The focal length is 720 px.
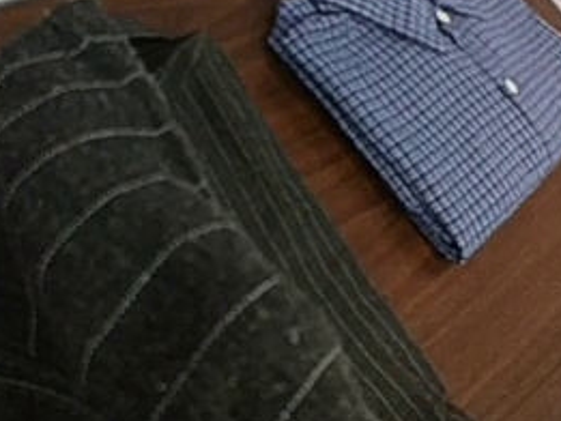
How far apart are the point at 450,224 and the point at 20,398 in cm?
39.7

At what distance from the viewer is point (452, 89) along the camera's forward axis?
1.697ft

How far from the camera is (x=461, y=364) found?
455 millimetres

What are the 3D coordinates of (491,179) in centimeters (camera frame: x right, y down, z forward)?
(14.9, -2.2, 49.7)

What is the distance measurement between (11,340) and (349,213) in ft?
1.251

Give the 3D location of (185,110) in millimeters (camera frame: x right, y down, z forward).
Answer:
(-57, -60, 428)

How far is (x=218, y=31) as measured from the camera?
0.497 meters

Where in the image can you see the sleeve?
(168, 370)

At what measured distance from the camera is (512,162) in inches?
20.16

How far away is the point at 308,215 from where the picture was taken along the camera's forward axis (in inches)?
17.14

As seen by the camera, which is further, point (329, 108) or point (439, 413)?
point (329, 108)

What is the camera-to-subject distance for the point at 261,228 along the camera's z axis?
0.424 metres

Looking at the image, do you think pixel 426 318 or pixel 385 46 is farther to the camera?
pixel 385 46

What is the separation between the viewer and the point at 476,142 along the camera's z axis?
1.658ft

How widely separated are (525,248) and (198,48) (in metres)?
0.283

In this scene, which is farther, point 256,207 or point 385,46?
point 385,46

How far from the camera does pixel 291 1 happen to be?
50.8cm

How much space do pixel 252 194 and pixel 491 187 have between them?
0.178m
